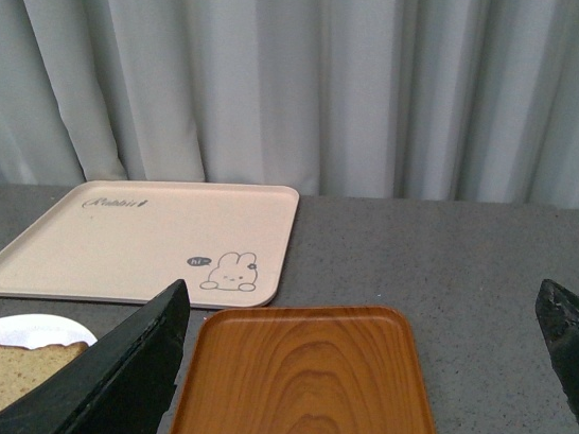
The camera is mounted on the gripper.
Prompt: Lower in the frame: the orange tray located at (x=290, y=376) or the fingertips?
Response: the orange tray located at (x=290, y=376)

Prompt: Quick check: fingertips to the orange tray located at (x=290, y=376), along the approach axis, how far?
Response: 18.4 centimetres

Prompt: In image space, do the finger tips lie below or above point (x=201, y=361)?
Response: above

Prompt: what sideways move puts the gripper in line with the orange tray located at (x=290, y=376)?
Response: 3.7 centimetres to the left

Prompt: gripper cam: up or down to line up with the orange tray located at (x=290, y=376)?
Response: down

